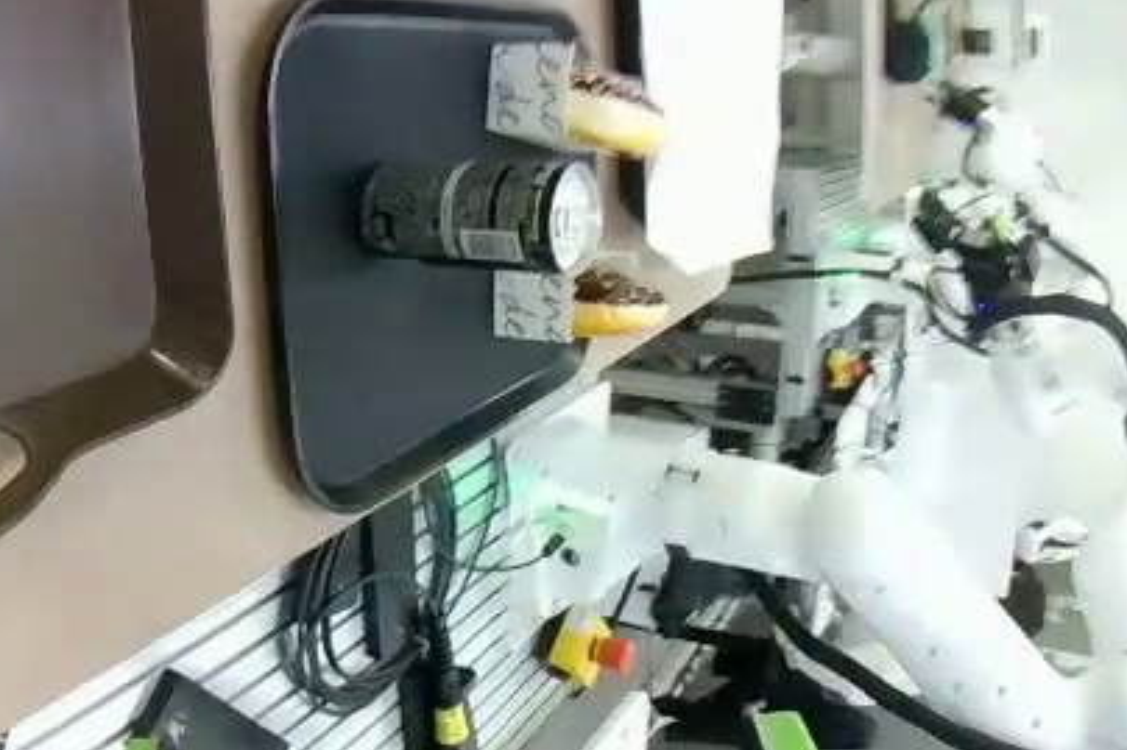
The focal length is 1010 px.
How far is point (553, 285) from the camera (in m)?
0.600
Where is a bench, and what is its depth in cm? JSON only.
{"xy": [199, 503], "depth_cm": 44.3}
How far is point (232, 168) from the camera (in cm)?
42.5
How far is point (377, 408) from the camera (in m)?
0.540
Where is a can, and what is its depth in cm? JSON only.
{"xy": [475, 210], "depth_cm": 46.0}
